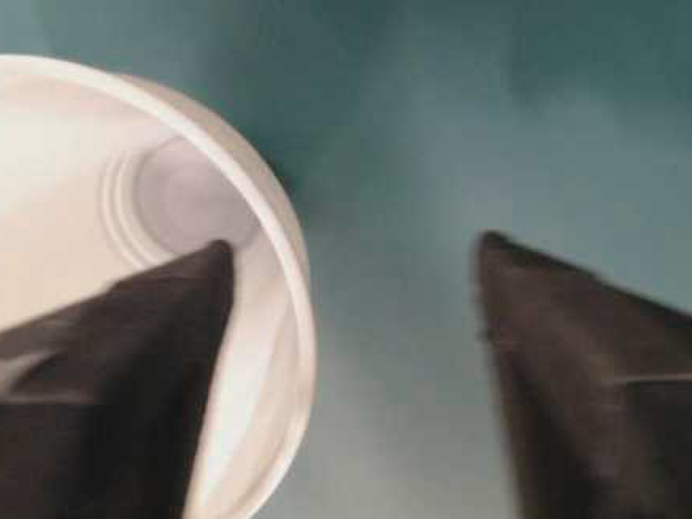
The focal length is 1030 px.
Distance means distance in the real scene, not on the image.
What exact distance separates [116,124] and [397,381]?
0.079 meters

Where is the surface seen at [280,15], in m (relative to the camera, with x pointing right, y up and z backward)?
(-0.013, 0.048, -0.201)

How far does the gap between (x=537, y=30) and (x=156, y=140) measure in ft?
0.257

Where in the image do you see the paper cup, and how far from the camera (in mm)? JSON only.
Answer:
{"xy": [38, 211], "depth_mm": 196}

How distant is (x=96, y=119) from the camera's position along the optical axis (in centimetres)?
19.4

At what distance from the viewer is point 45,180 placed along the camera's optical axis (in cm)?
19.5

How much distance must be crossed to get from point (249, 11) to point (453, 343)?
8.0cm

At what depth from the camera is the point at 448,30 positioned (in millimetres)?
197

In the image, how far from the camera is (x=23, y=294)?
0.195 m

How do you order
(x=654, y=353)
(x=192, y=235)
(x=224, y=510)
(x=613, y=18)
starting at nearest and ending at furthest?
(x=654, y=353)
(x=224, y=510)
(x=613, y=18)
(x=192, y=235)

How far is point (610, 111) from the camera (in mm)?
198

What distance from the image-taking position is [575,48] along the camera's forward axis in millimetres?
195

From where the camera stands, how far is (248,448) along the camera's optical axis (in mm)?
164

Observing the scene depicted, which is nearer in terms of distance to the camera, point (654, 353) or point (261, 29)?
point (654, 353)

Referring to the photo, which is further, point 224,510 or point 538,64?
point 538,64

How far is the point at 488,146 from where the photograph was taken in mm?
203

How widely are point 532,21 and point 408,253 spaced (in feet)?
0.173

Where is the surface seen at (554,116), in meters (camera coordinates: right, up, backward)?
(0.041, 0.028, -0.200)
